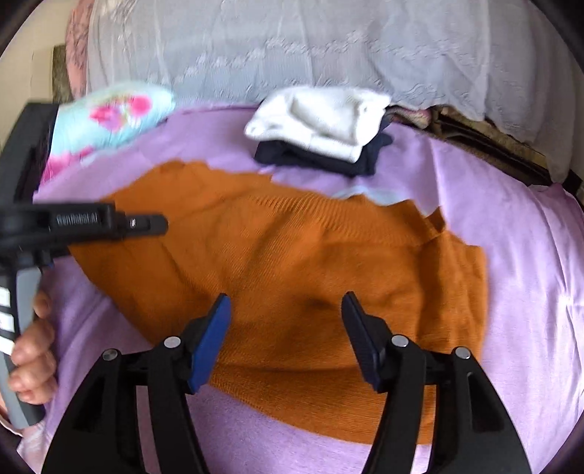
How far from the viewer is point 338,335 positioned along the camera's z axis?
118mm

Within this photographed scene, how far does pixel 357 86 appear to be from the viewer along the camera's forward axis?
460 millimetres

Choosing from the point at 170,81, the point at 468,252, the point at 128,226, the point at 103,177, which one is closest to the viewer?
the point at 128,226

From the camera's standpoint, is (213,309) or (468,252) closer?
(213,309)

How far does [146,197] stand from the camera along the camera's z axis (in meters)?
0.20

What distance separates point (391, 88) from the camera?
16.61 inches

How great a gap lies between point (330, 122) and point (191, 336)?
11.05 inches

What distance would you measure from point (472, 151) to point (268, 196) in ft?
1.85

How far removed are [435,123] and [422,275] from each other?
53.3 cm

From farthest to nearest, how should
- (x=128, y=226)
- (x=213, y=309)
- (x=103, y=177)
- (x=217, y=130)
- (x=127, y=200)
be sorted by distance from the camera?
(x=217, y=130) > (x=103, y=177) > (x=127, y=200) > (x=128, y=226) > (x=213, y=309)

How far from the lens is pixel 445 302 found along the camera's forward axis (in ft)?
0.39

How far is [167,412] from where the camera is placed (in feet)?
0.13

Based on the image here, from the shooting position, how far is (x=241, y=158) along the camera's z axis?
329 millimetres

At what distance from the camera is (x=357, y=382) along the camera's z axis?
9.8cm

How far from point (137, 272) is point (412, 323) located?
7.44 inches

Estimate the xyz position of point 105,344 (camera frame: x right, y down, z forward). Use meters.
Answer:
(-0.124, 0.071, 0.101)

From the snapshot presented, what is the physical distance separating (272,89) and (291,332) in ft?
2.06

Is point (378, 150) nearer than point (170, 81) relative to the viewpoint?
Yes

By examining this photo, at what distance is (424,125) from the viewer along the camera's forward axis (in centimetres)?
47.7

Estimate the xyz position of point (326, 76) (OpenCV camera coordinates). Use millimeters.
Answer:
(91, -410, 476)

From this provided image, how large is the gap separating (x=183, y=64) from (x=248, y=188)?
653mm

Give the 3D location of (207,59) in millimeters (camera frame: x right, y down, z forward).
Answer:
(-249, -535, 494)

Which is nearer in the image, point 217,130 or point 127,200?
point 127,200
